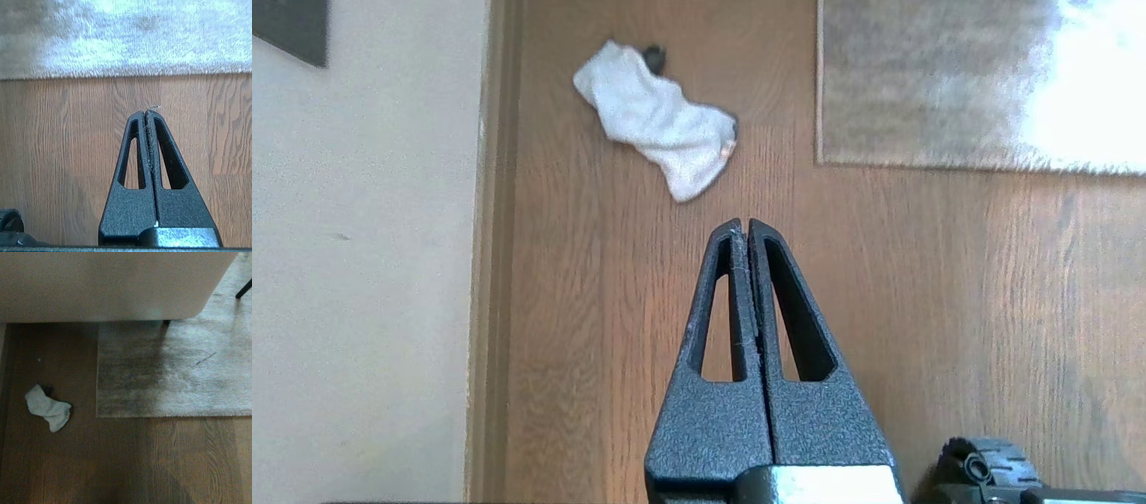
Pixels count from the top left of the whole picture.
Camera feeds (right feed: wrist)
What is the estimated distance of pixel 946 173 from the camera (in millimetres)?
634

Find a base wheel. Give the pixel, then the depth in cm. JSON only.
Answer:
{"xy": [979, 465], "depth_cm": 53.7}

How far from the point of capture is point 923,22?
0.634 m

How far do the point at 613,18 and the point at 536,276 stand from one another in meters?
0.358

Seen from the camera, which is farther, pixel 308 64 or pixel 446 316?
pixel 446 316

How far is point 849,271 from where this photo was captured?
63.4 centimetres

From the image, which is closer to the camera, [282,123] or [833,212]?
[282,123]

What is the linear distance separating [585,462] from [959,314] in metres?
0.533

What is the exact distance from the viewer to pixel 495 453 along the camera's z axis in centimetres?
59.1

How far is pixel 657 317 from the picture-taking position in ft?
2.068

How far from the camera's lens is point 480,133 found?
56.0cm

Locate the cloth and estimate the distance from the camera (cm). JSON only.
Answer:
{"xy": [661, 119], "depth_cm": 60.9}

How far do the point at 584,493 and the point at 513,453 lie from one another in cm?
10.6

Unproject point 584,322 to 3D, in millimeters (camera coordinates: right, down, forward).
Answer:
(-153, 93, 627)

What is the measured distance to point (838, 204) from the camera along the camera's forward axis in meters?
0.637

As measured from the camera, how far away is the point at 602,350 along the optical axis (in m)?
0.627

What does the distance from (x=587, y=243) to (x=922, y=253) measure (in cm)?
44.5

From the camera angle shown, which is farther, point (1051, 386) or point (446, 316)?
point (1051, 386)

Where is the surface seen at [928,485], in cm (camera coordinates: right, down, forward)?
(30.2, 30.7, 61.8)
